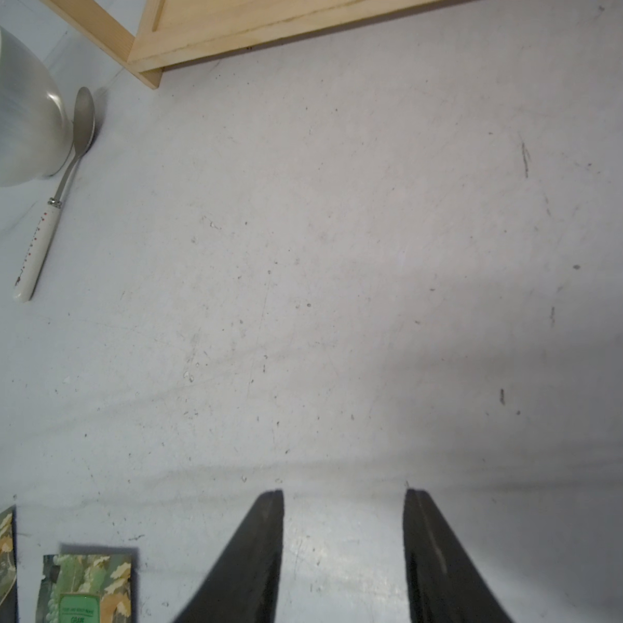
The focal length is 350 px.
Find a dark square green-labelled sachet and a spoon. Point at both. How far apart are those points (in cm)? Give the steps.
Dark square green-labelled sachet: pixel (84, 593), depth ≈ 19.6 cm
Spoon: pixel (84, 115), depth ≈ 30.1 cm
Offset across the image ≈ 31.6 cm
Depth offset = 30.1 − 19.6 = 10.5 cm
Straight-line distance = √(offset across the image² + depth offset²) = √(31.6² + 10.5²) = 33.3 cm
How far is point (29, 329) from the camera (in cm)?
29.1
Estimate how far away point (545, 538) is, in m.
0.11
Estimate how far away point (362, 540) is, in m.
0.14
